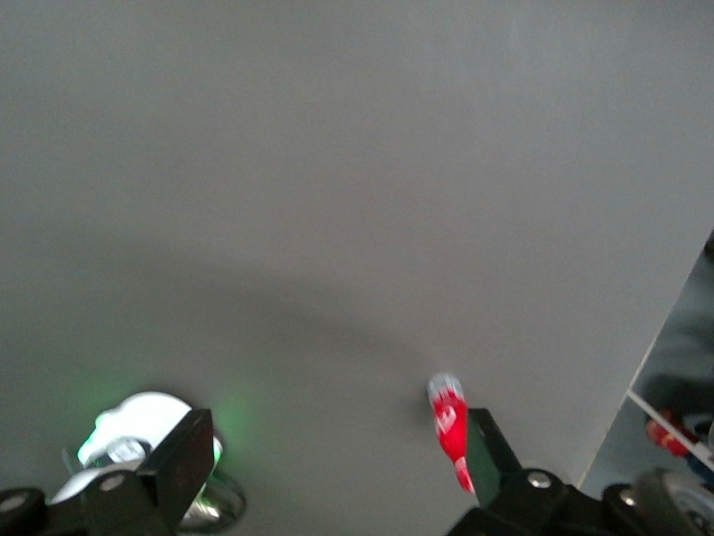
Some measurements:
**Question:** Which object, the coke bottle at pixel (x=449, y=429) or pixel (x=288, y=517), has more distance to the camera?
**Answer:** pixel (x=288, y=517)

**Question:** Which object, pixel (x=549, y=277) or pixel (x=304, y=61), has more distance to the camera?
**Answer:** pixel (x=549, y=277)

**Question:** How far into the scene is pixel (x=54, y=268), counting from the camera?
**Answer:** 0.581m

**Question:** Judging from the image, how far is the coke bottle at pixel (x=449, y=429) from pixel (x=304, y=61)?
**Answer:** 0.486m

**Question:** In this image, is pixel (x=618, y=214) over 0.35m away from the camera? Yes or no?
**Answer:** yes

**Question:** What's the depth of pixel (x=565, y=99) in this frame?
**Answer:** 0.528m

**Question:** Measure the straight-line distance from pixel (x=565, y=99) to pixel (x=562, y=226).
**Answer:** 0.161m

